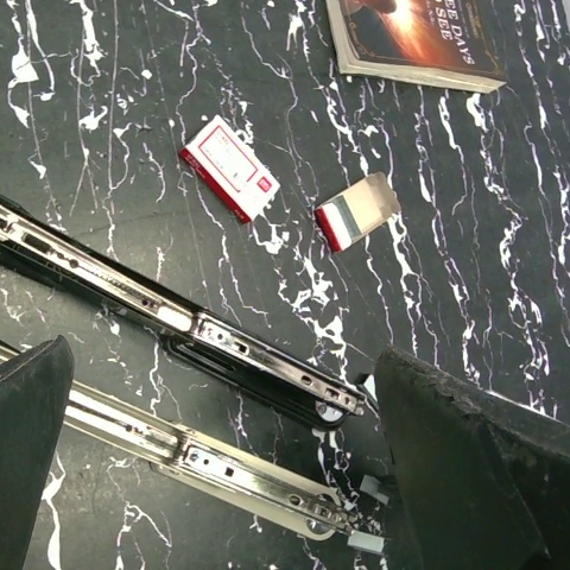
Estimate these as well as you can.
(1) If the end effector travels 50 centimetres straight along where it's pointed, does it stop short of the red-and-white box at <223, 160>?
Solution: Nope
